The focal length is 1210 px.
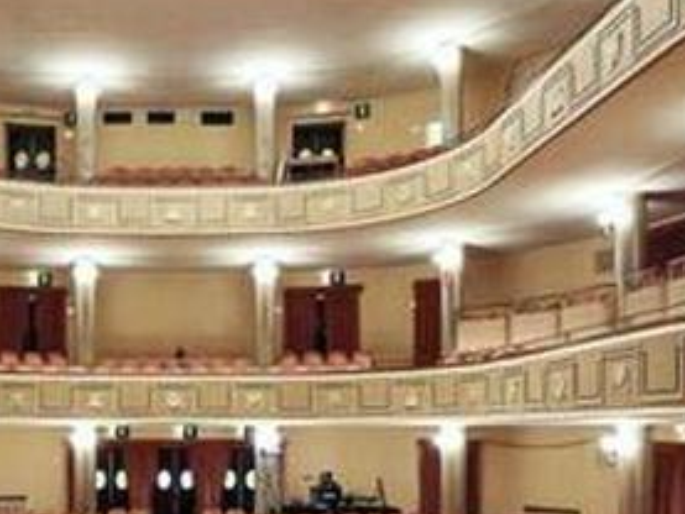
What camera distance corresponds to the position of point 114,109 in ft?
85.3

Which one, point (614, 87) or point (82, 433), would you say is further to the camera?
point (82, 433)

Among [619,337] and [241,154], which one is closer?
[619,337]

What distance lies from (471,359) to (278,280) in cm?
670

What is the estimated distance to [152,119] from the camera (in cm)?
2631

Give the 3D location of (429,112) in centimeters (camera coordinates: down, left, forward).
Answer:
(-295, -174, 2531)

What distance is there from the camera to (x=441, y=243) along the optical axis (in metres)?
23.4

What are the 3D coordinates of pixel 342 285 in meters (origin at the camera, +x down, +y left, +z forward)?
(0.61, 0.01, 26.20)

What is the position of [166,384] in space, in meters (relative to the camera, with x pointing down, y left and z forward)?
(2.40, 3.30, 22.56)

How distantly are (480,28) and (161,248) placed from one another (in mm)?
7248

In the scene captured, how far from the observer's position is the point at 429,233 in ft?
73.6

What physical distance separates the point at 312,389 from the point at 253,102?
22.7 feet

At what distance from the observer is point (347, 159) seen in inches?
1023

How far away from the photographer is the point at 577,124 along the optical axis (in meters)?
14.7

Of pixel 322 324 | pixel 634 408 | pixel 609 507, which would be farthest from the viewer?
pixel 322 324

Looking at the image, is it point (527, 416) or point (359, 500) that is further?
point (359, 500)

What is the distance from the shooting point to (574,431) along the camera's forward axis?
884 inches

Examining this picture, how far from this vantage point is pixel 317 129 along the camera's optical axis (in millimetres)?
26338

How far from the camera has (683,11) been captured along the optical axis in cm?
1148

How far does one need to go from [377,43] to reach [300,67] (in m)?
2.12

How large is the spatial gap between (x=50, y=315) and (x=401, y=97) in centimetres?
876

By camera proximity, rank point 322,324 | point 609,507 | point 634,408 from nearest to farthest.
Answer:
point 634,408 < point 609,507 < point 322,324

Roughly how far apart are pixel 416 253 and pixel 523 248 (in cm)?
206
